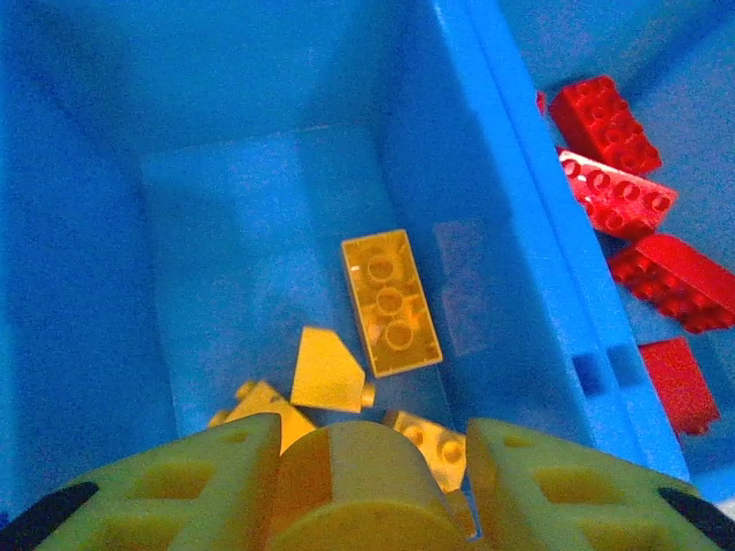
- end effector tip to the rounded yellow lego at (357, 483) distance (centimeters): 2
